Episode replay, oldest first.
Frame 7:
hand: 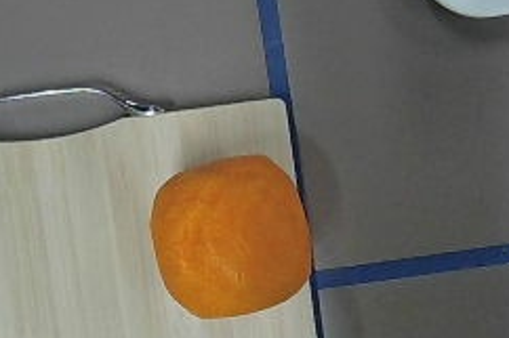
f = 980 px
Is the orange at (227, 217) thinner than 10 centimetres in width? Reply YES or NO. YES
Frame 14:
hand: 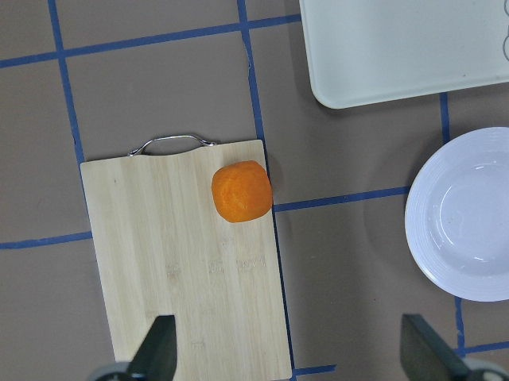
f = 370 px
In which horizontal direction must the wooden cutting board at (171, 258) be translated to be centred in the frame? right
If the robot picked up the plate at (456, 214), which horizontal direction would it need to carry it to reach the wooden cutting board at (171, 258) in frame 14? left
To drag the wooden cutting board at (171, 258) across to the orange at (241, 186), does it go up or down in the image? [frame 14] up
